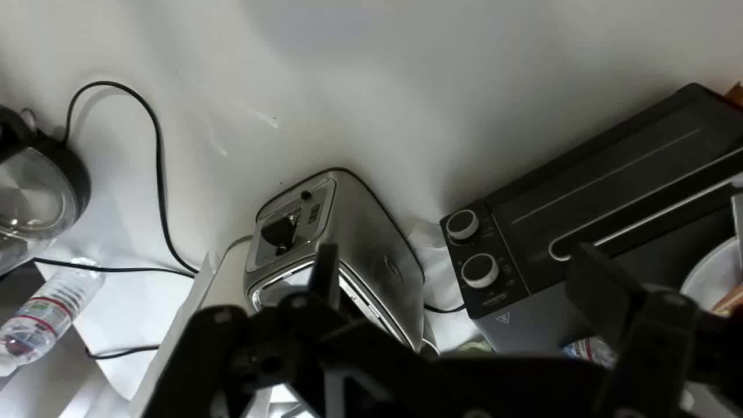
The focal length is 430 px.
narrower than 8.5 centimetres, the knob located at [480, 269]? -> yes
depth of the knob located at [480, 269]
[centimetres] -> 50.7 centimetres
